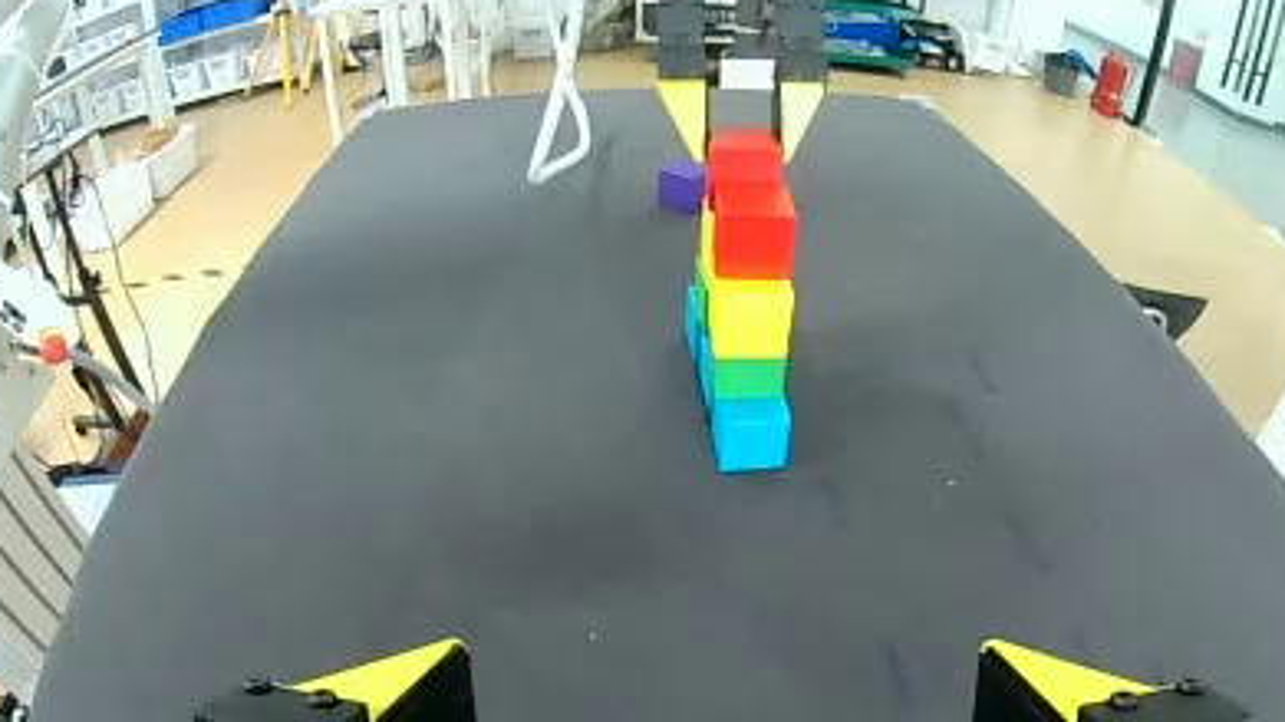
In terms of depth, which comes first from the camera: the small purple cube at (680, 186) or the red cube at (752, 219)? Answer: red cube
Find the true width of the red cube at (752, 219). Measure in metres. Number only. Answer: 0.031
